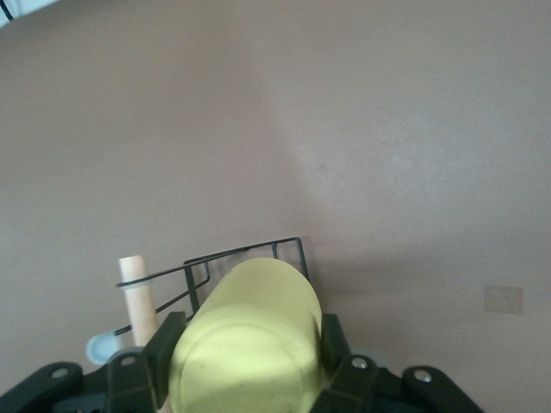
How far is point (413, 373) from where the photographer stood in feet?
0.34

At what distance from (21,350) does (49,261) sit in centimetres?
12.8

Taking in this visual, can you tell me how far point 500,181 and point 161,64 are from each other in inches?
14.64

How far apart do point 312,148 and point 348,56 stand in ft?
0.32

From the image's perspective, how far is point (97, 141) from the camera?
1.332ft

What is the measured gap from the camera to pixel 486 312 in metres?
0.29

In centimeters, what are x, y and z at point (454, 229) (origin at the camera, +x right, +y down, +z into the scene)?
(16.0, 2.0, 30.1)

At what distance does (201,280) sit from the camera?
1.204 ft

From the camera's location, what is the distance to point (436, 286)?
0.999ft

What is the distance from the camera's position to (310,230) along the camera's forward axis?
336mm

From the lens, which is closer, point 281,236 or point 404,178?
point 404,178

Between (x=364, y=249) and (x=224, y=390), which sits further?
(x=364, y=249)

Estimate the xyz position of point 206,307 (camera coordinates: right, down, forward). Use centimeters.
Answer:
(-3.0, 4.2, 14.1)

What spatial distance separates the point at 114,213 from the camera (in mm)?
398

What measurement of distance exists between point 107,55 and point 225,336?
410mm

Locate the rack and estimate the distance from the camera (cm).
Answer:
[193, 288], 36.6 cm

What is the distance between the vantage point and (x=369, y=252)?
32.0 centimetres

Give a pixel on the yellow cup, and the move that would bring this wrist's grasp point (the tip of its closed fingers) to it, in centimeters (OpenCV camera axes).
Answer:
(250, 340), offset (0.1, -1.0, -4.0)

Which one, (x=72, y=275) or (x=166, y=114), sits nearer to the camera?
(x=166, y=114)
